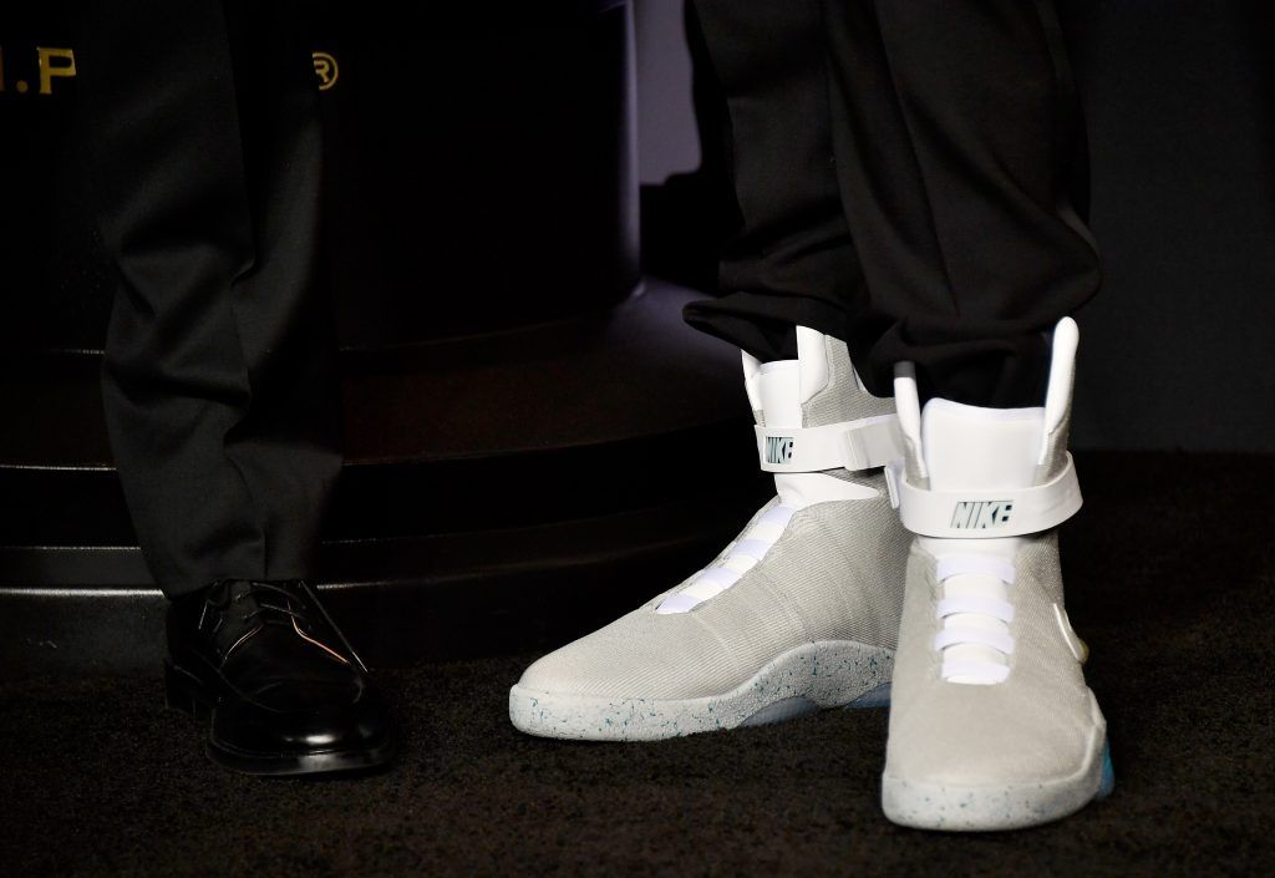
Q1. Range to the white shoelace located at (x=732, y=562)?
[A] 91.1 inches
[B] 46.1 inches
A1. [B]

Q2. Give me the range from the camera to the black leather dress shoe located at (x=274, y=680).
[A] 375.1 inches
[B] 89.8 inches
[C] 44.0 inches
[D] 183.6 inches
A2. [C]

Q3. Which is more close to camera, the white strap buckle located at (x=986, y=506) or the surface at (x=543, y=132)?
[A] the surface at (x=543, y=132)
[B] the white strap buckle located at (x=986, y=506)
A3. [B]

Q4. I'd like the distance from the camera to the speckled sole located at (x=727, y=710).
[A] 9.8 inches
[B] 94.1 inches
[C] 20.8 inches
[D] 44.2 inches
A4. [D]

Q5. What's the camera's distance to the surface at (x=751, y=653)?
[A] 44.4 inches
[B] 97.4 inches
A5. [A]

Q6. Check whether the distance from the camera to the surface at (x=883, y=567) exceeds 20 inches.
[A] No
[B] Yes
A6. [B]

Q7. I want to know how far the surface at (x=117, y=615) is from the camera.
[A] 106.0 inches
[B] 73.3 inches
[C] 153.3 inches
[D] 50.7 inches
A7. [D]

